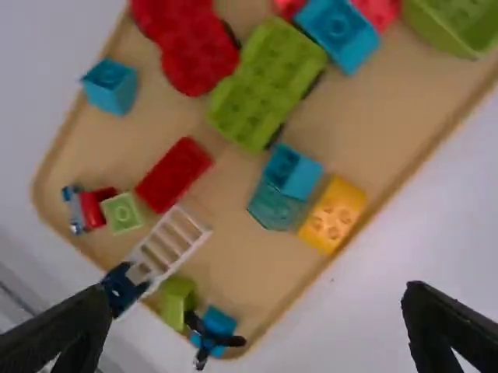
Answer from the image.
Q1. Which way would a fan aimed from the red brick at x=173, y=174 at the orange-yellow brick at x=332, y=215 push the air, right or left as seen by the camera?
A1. Right

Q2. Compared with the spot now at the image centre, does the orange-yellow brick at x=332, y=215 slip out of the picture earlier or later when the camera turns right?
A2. Later

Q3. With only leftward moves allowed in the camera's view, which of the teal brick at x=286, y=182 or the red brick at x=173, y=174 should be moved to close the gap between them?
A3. The teal brick

